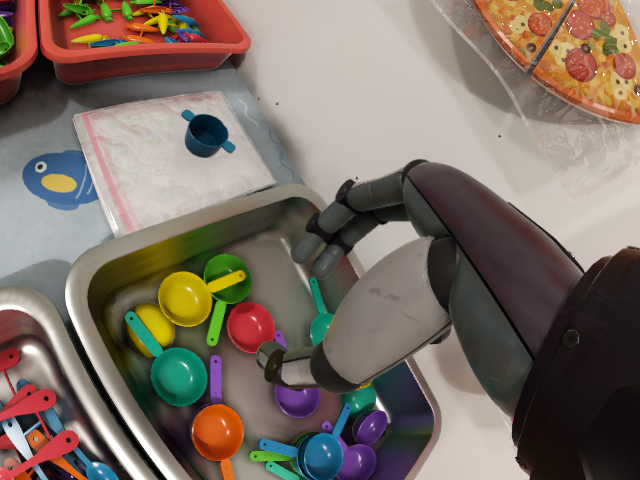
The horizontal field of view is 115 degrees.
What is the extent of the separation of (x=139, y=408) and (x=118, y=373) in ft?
0.070

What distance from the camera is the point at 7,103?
0.546ft

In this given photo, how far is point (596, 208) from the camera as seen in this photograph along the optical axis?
18.5 centimetres

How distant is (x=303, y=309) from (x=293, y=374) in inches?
6.43

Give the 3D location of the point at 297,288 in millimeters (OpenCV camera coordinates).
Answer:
(-21, 45, 293)

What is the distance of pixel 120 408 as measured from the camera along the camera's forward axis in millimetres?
125

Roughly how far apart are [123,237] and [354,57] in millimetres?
259

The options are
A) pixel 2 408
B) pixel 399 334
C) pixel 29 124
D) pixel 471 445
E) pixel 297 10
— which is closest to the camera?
pixel 399 334

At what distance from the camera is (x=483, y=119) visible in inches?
8.86

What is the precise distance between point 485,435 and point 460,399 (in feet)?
0.240

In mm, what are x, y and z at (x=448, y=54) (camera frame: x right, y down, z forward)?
(109, -157, 221)

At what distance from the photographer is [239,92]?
0.353m

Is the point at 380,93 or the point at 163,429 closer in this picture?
the point at 163,429

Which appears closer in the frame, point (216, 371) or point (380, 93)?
point (216, 371)

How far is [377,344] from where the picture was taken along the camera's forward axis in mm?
88

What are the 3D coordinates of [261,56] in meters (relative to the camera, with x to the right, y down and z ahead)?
(-0.073, -0.230, 0.347)

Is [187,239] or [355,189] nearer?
[355,189]

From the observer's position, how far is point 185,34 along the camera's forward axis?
298mm

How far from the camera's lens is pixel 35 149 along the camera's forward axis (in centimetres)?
17.9

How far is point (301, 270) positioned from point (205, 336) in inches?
4.46

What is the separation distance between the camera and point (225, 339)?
23.1cm

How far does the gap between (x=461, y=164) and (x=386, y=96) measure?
94 millimetres

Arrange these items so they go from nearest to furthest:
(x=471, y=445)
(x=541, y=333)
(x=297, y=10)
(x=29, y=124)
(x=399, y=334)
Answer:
(x=541, y=333)
(x=399, y=334)
(x=29, y=124)
(x=297, y=10)
(x=471, y=445)
